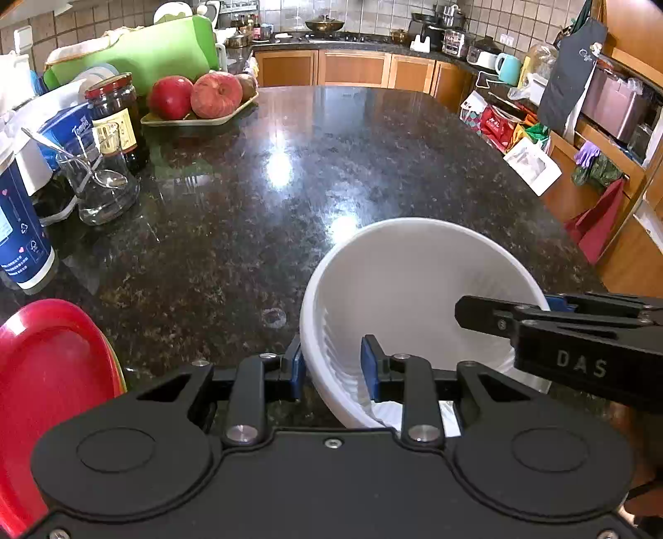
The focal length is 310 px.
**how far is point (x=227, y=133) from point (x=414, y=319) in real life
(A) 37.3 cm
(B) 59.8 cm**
(A) 37.3 cm

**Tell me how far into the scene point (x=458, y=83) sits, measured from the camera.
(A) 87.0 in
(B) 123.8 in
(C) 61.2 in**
(A) 87.0 in

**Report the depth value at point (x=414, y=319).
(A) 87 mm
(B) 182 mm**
(B) 182 mm

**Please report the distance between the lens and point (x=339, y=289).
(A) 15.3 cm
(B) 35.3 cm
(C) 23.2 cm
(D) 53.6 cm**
(A) 15.3 cm

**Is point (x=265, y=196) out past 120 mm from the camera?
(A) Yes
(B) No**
(A) Yes

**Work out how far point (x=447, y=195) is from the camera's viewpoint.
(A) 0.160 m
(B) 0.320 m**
(B) 0.320 m

